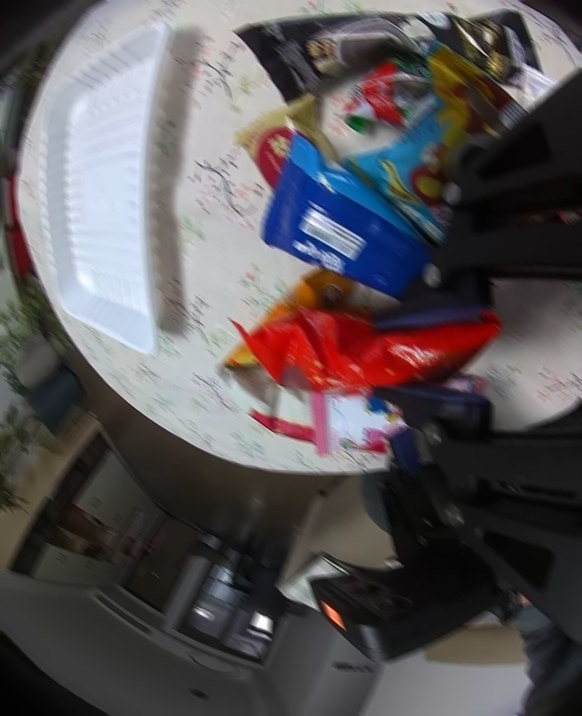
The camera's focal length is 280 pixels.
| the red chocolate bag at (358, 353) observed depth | 10.8 cm |
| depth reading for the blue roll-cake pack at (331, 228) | 10.3 cm |
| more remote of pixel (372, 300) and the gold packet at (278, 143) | Pixel (372, 300) |
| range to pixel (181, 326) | 23.3 cm |
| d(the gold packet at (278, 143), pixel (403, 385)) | 12.6 cm |
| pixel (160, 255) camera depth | 19.0 cm |
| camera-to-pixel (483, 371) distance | 15.8 cm |
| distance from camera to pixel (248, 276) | 18.2 cm |
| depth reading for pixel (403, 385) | 10.0 cm |
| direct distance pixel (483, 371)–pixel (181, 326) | 25.0 cm |
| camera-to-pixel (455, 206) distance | 6.0 cm |
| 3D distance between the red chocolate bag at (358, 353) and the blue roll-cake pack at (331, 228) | 5.2 cm |
